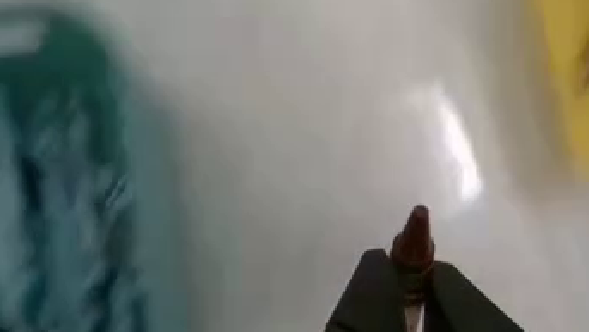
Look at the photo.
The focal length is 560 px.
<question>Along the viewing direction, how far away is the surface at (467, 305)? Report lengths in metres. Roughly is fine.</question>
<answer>0.08m</answer>
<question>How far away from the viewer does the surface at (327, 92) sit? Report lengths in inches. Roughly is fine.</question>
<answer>10in</answer>
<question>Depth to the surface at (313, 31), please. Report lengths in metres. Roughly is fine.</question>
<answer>0.25m</answer>
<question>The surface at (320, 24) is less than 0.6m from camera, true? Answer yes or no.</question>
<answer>yes</answer>
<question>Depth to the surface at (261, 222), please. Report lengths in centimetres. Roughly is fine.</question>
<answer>24cm</answer>
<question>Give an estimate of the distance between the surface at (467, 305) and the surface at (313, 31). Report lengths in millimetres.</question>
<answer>190mm</answer>
